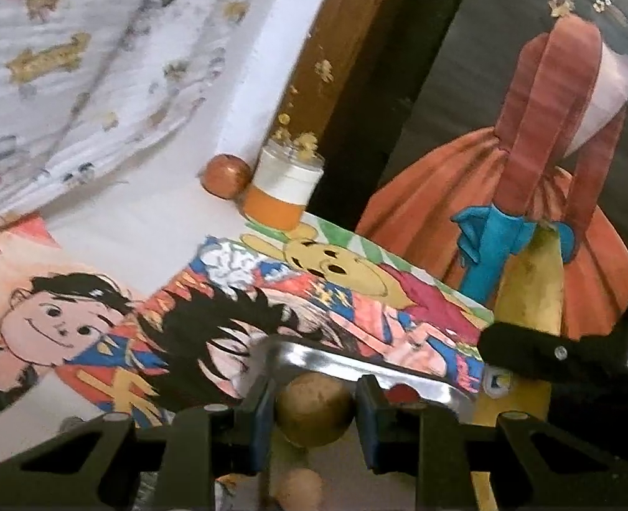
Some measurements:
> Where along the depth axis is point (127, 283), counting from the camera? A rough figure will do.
14in.
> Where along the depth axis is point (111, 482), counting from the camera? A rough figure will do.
3in.
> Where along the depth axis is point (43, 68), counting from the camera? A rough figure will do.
10in.
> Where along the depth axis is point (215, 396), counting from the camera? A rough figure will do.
11in.
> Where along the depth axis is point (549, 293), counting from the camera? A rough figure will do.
7in.
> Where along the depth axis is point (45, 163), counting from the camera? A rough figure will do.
12in.
